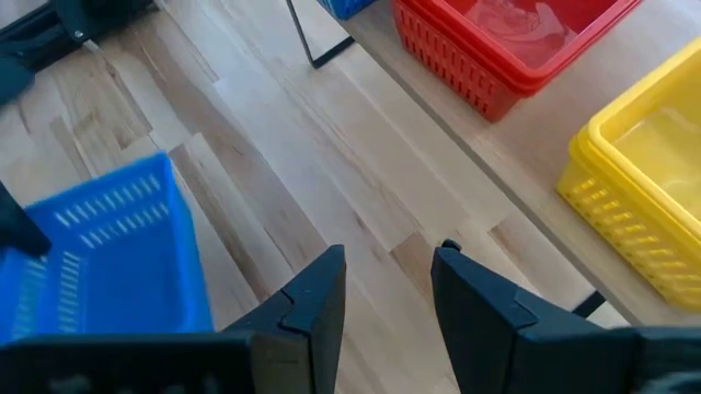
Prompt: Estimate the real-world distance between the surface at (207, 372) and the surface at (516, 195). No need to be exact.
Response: 213 mm

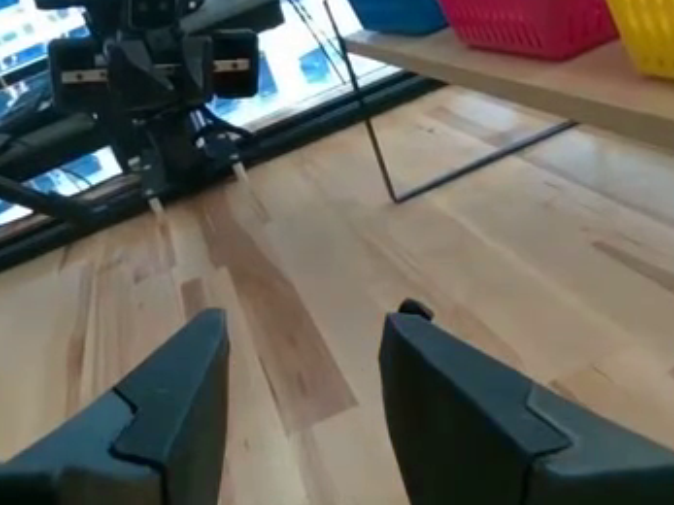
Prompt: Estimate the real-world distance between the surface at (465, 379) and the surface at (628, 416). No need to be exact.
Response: 258 mm

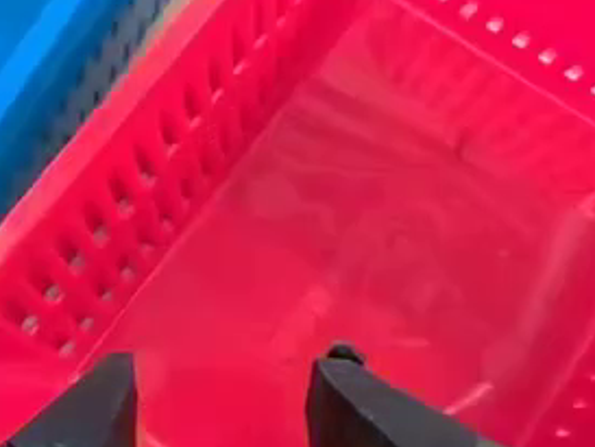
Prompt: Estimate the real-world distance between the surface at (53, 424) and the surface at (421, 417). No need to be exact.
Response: 42 mm

